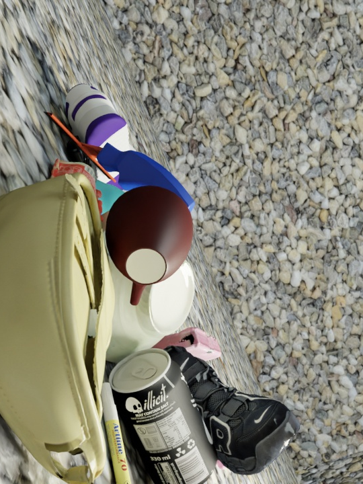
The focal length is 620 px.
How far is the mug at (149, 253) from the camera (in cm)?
58.7
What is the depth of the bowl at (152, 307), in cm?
68.7
